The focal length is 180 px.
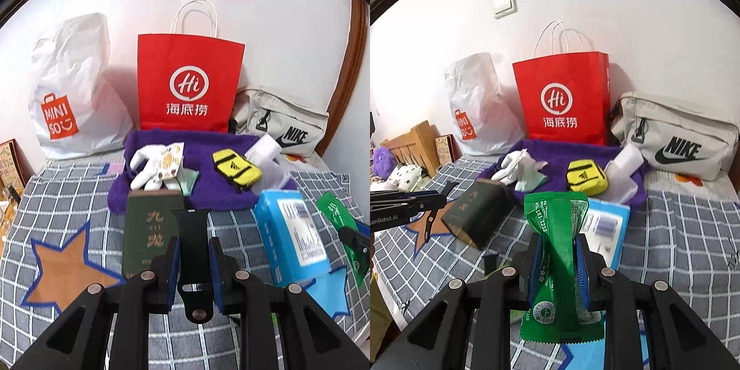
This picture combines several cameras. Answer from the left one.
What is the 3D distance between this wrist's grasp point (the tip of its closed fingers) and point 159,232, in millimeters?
78

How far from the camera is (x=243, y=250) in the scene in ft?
0.83

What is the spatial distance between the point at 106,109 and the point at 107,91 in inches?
1.68

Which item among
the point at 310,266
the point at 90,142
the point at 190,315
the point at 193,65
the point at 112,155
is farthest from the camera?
the point at 112,155

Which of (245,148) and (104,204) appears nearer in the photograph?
(104,204)

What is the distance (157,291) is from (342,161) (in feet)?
2.64

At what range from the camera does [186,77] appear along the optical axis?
12.96 inches

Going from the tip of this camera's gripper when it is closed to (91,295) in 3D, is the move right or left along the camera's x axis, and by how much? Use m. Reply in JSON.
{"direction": "left", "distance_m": 0.049}

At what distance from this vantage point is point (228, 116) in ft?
1.34

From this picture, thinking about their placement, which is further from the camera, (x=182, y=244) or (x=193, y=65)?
(x=193, y=65)

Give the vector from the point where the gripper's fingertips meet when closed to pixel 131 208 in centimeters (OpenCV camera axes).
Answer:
(-7.6, -1.4, 9.1)

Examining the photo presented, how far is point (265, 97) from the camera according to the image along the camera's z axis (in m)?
0.38

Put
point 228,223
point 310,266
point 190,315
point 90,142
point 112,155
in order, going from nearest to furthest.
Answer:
point 190,315
point 310,266
point 228,223
point 90,142
point 112,155

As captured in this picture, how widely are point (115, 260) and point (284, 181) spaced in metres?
0.34

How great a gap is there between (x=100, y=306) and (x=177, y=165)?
0.789ft

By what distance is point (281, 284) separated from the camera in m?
0.19

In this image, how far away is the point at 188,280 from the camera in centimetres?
10.8

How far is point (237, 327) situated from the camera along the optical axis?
6.56 inches

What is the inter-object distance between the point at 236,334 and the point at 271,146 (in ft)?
1.20

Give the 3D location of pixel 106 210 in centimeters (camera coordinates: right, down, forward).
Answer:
(-13.4, 4.2, 27.5)

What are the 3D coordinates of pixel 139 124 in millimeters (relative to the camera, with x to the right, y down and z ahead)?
(-124, -165, 442)

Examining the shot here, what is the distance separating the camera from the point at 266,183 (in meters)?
0.34

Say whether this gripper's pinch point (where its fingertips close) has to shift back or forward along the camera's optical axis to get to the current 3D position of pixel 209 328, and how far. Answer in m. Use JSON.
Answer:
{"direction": "forward", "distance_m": 0.039}

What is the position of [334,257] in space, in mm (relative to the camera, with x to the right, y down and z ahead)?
(294, 138, 228)

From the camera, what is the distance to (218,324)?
0.17 m

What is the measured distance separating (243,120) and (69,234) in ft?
1.57

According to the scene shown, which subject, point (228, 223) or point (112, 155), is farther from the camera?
point (112, 155)
